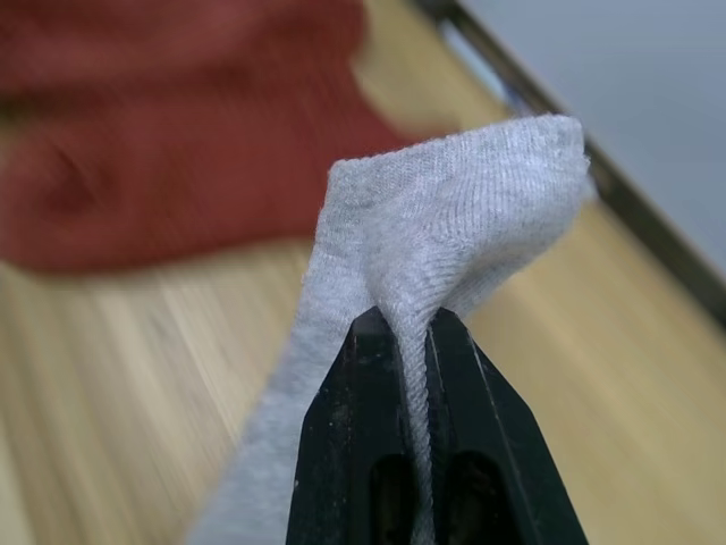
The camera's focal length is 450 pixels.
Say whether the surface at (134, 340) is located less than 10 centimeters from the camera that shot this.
no
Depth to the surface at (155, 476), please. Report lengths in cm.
15.2 centimeters
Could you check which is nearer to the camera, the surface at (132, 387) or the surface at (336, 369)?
the surface at (336, 369)
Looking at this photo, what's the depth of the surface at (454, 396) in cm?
6.6 centimeters
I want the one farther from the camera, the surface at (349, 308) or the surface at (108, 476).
the surface at (108, 476)
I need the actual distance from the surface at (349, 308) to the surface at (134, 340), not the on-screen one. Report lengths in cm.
11.0 centimeters
